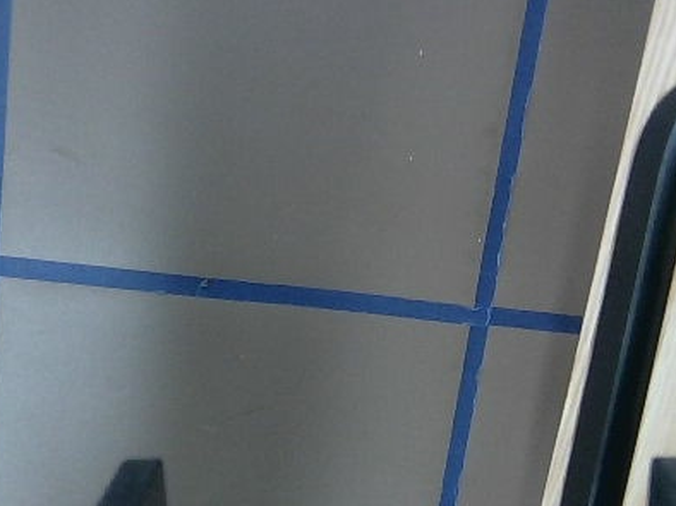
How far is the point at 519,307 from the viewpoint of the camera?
40.0cm

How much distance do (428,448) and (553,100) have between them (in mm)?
183

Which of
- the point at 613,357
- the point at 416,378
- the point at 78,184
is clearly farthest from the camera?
the point at 416,378

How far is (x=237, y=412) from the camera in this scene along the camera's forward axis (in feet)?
1.292

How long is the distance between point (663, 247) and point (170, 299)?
28.1 cm

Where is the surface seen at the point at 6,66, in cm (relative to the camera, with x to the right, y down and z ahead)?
(-14.5, -8.2, 35.5)

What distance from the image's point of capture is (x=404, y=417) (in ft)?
1.324

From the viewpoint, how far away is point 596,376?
0.475 feet

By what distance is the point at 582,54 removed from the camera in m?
0.381

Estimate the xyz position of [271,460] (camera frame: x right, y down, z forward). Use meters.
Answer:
(-0.033, 0.104, 0.400)

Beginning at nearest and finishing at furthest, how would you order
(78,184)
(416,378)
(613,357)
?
1. (613,357)
2. (78,184)
3. (416,378)

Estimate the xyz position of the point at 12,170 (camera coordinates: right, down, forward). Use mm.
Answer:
(-146, -37, 363)

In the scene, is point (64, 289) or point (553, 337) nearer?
point (64, 289)

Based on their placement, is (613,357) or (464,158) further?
(464,158)

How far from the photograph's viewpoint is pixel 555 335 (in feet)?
1.327

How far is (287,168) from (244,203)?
0.084 ft

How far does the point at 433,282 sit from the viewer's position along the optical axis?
39.3cm

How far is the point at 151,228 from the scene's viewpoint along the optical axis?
0.374 meters

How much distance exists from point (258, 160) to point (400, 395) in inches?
5.36

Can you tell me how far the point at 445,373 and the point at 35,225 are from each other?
20.8cm

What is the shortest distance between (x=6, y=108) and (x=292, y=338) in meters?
0.166

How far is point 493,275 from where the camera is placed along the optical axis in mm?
395
